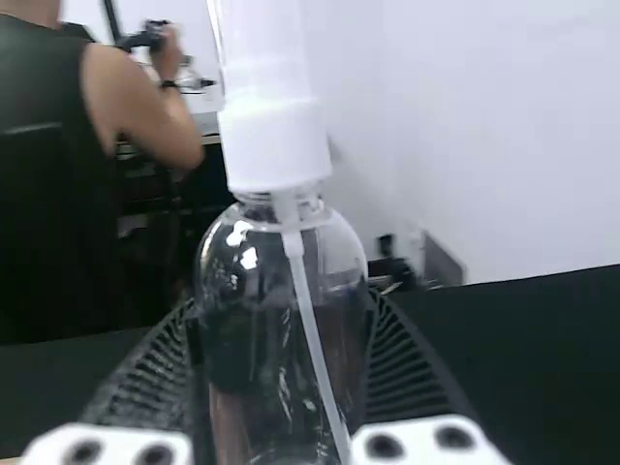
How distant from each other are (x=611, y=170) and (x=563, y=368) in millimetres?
347

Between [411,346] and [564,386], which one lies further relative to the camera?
[564,386]

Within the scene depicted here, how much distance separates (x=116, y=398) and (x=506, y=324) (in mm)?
372

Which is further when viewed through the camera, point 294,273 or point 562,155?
point 562,155

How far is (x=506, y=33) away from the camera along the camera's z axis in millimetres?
730

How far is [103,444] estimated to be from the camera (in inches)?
2.95

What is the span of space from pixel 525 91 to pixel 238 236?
0.72 metres

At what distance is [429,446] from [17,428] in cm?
37.1

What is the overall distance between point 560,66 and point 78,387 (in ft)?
2.30

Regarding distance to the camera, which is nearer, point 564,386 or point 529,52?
point 564,386

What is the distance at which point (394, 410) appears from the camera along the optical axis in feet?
0.29

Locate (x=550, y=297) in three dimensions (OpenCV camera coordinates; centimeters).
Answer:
(23.2, 6.6, 41.6)

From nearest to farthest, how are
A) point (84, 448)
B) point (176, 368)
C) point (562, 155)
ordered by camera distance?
point (84, 448), point (176, 368), point (562, 155)

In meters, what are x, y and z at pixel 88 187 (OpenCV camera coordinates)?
(-0.350, -0.065, 0.719)

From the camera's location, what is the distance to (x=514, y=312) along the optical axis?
1.314 feet

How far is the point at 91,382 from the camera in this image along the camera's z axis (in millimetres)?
377

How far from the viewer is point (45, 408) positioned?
1.163 ft

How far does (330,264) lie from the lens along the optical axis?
10.8cm

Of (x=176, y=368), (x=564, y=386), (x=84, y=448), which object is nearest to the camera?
(x=84, y=448)

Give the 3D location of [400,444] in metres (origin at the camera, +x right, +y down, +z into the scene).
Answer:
(0.016, 0.037, 0.075)

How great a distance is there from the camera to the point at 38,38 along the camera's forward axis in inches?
27.03

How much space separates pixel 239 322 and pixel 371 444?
0.05 meters

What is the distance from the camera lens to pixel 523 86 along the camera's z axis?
2.284 feet
